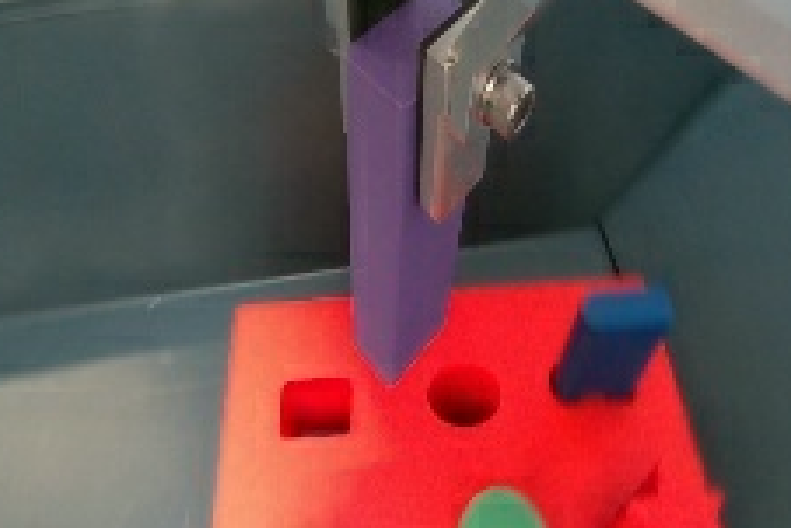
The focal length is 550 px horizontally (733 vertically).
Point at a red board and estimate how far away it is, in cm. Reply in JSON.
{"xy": [365, 459], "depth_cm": 26.3}
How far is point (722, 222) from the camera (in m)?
0.32
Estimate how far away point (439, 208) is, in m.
0.15
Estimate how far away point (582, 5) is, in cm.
30.6
